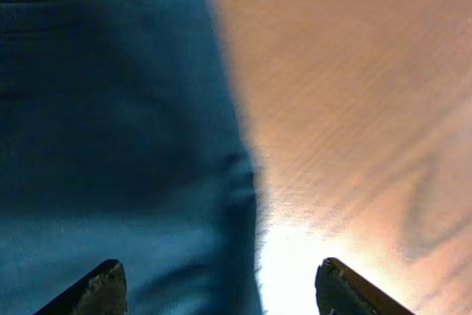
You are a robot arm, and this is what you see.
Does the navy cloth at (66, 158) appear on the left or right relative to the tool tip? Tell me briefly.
Left, I think.
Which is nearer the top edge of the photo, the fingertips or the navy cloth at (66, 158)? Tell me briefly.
The navy cloth at (66, 158) is nearer the top of the photo than the fingertips.
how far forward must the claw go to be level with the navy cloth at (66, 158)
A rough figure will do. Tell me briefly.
It's 7 cm.
